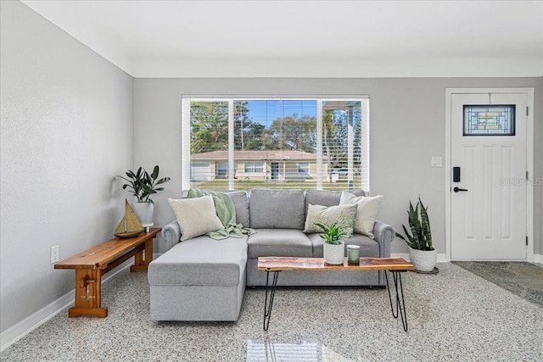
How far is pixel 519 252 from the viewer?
3732mm

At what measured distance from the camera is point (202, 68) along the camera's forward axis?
372 cm

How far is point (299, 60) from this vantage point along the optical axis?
3682 millimetres

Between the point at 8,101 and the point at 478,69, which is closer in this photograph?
the point at 8,101

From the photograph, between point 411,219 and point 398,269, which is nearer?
point 398,269

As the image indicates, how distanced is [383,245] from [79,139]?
116 inches

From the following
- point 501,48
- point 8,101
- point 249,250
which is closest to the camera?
point 8,101

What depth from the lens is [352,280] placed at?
112 inches

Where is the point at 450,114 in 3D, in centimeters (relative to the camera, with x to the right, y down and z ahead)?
(220, -82, 371)

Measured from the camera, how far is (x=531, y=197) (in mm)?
3713

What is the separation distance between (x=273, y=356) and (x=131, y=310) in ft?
4.25

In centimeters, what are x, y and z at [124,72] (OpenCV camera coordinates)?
(-170, -125, 349)

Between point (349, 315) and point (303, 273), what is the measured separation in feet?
1.99

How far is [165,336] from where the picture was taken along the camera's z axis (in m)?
2.05

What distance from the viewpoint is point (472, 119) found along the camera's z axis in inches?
146

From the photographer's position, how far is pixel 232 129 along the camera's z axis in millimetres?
3805

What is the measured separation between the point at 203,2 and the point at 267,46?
0.98 metres

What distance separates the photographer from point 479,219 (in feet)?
12.3

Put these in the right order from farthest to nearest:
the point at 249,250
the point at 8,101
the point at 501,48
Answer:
the point at 501,48 → the point at 249,250 → the point at 8,101

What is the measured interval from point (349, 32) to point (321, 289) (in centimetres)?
252

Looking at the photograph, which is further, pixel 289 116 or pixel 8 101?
pixel 289 116

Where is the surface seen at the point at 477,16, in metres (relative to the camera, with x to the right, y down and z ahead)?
(1.83, -1.46, 2.69)

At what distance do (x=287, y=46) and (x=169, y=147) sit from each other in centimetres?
184
